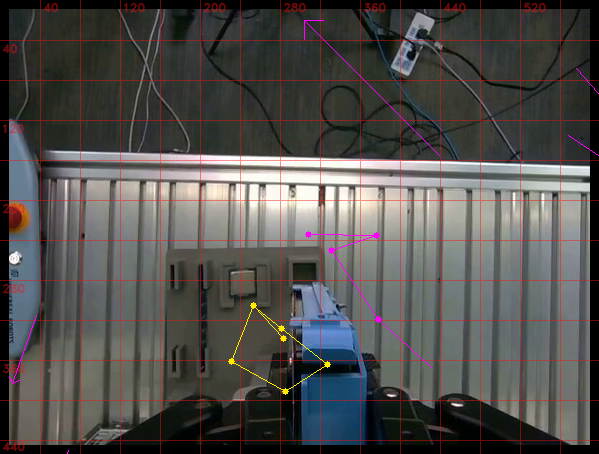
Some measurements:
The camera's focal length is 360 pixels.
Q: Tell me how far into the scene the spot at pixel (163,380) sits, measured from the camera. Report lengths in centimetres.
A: The spot at pixel (163,380) sits about 47.6cm away.
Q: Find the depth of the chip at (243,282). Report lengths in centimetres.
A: About 46.4cm from the camera.
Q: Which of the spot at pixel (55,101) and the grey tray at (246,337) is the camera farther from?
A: The spot at pixel (55,101), it's more distant.
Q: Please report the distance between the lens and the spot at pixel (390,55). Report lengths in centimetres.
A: Maybe 132.6cm.
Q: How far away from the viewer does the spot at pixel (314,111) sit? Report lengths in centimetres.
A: That's 133.3cm.
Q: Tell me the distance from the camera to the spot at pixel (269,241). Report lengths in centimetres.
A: Its depth is about 48.3cm.
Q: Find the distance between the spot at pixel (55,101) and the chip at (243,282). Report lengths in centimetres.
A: Roughly 131.9cm in a straight line.
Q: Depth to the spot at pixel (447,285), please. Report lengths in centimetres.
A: 48.5cm, roughly.
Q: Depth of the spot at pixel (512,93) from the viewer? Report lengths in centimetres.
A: Roughly 136.0cm.
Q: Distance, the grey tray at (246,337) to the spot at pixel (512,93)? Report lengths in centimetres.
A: Just about 142.1cm.
